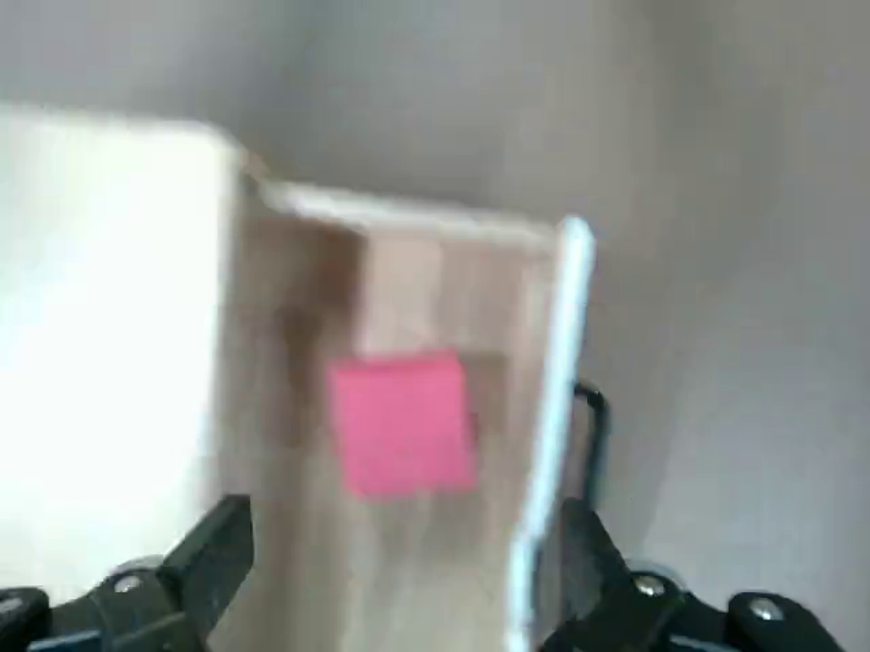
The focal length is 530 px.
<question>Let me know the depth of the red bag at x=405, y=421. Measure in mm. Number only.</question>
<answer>263</answer>
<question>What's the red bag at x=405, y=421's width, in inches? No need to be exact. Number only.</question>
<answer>3</answer>
